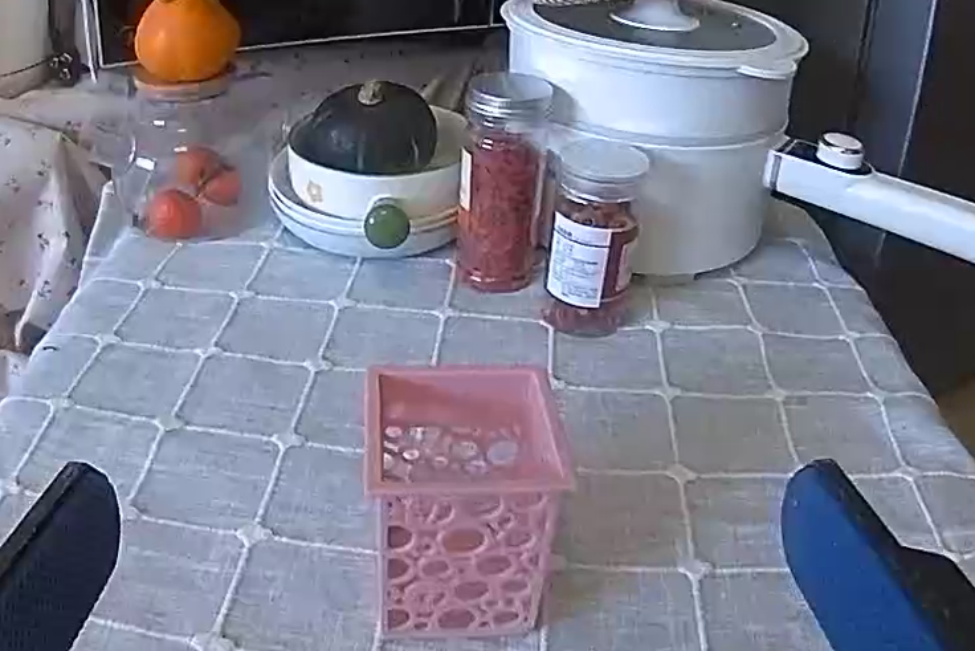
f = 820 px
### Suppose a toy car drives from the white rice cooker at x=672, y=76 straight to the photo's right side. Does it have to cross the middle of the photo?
no

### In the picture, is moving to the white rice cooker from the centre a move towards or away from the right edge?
towards

